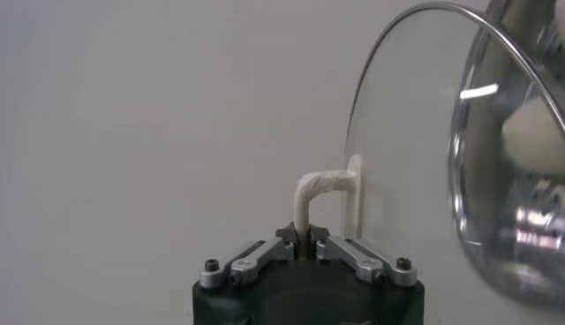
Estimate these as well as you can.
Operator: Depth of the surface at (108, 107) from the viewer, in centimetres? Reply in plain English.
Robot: Relative to the camera, the surface at (108, 107) sits at a depth of 55.8 centimetres.
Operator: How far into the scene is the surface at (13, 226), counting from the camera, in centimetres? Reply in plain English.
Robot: Measured from the camera, the surface at (13, 226) is 54.7 centimetres away.
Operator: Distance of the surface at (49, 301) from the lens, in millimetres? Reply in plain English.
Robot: The z-distance from the camera to the surface at (49, 301) is 526 millimetres.
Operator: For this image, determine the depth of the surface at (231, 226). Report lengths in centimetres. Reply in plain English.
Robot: Looking through the camera, the surface at (231, 226) is about 52.8 centimetres away.
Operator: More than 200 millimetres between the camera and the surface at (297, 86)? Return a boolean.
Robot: True
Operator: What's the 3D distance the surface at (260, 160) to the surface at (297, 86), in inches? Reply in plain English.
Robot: Measured point to point, the surface at (260, 160) and the surface at (297, 86) are 6.1 inches apart.
